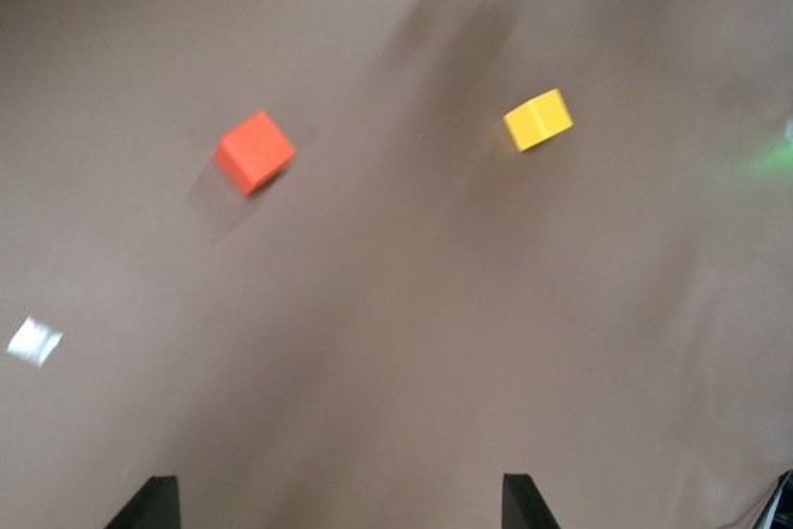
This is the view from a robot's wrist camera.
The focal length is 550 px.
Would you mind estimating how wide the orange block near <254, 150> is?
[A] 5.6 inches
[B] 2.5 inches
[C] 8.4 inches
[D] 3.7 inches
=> [B] 2.5 inches
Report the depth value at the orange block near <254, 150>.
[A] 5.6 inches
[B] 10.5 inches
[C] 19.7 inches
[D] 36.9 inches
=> [C] 19.7 inches
